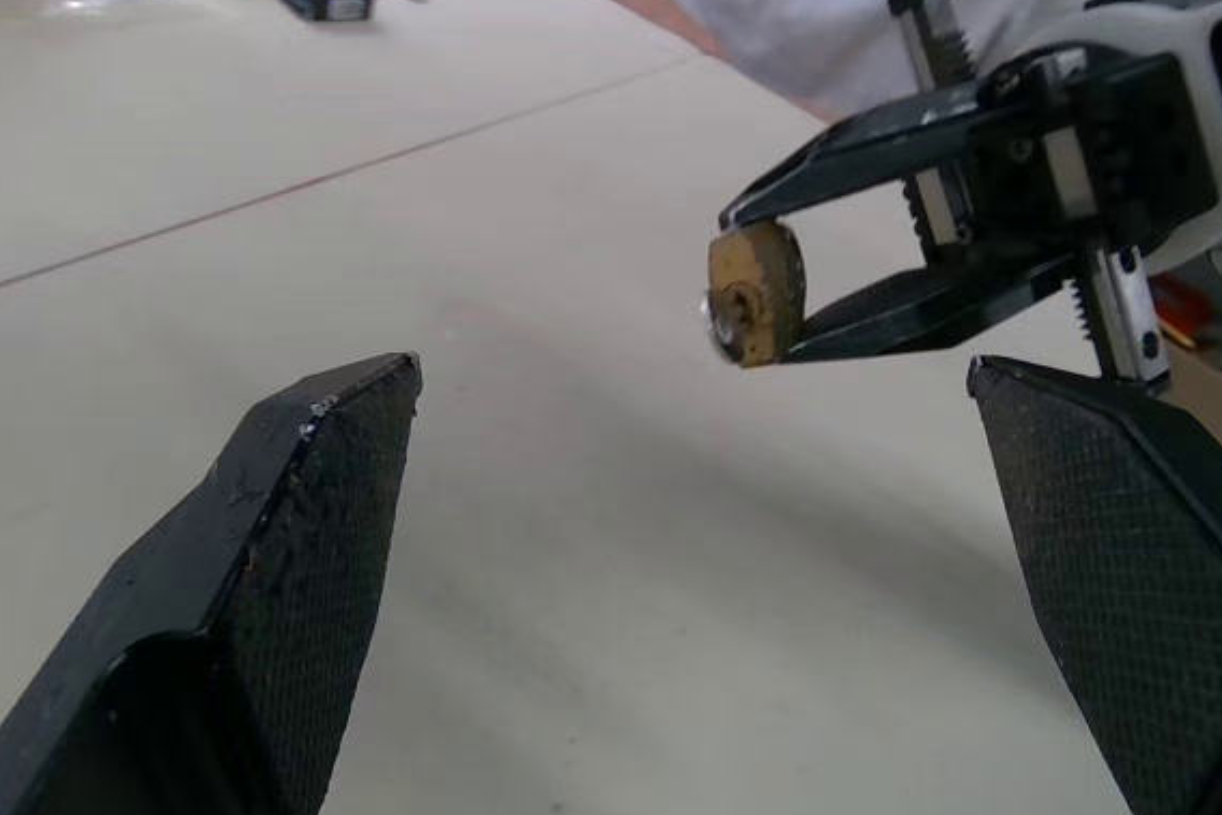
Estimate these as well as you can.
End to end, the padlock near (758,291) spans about 3 cm.
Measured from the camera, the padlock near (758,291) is 17 cm away.
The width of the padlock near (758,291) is 2 cm.
